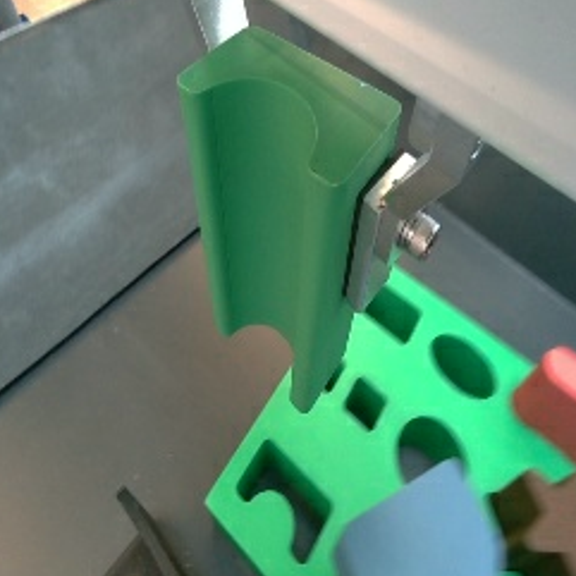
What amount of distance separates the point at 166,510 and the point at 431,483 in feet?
0.73

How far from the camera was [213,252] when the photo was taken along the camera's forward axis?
0.522 ft

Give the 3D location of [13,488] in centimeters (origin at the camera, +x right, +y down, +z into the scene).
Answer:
(-23.1, 12.7, 30.6)

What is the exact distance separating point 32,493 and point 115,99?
29.7cm

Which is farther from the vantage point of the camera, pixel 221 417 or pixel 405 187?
pixel 221 417

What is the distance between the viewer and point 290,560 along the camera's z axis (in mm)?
245

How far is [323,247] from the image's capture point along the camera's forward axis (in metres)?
0.12

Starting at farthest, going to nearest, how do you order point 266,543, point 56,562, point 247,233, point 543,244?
point 543,244 > point 56,562 > point 266,543 > point 247,233

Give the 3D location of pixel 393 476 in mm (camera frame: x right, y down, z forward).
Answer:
(77, 103, 271)

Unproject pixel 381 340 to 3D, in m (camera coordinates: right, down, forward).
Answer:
(0.081, 0.034, 0.324)

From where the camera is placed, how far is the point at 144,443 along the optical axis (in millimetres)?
327

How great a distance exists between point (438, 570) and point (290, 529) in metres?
0.12

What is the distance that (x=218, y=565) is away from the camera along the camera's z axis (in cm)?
28.5

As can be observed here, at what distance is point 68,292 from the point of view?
0.37m

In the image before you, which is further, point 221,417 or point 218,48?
point 221,417

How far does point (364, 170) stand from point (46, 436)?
34.5 centimetres

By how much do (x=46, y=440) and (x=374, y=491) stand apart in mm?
283

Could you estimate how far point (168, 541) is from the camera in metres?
0.29

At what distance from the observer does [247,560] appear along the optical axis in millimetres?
268

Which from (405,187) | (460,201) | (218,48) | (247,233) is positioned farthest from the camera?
(460,201)

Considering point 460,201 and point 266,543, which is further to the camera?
point 460,201

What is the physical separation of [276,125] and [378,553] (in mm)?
137

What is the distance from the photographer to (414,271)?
423 millimetres
